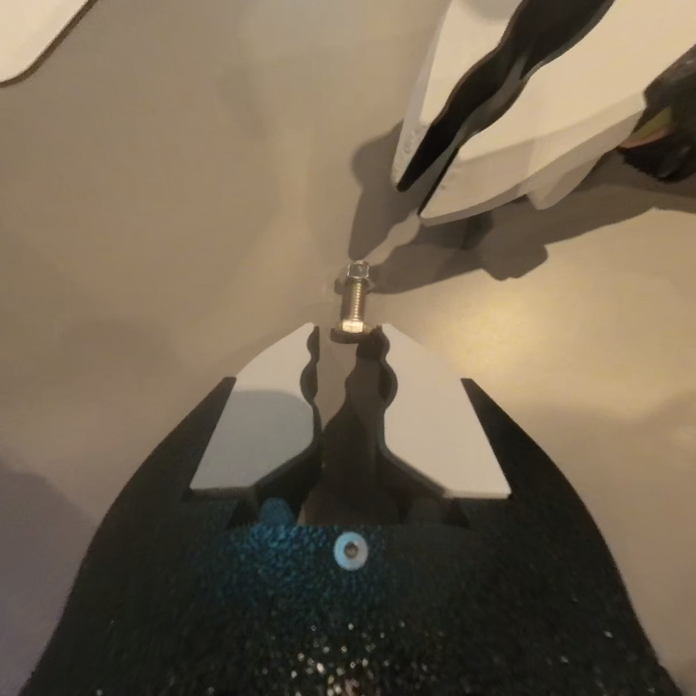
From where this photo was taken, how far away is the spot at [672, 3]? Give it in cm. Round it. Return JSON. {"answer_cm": 7}
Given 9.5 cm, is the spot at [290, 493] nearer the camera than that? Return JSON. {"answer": true}
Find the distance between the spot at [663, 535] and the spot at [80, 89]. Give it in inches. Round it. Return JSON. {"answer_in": 15}
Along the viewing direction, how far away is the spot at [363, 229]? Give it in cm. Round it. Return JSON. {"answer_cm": 16}
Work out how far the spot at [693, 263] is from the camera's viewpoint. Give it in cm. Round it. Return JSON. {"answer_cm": 14}
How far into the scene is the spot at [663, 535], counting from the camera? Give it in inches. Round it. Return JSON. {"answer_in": 5}
